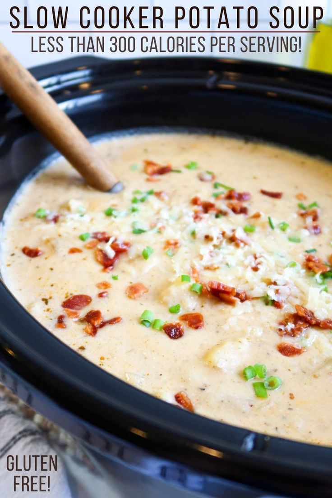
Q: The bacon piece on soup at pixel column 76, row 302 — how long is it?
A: 19 millimetres
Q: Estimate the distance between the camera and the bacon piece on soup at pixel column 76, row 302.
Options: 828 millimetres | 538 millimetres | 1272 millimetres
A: 538 millimetres
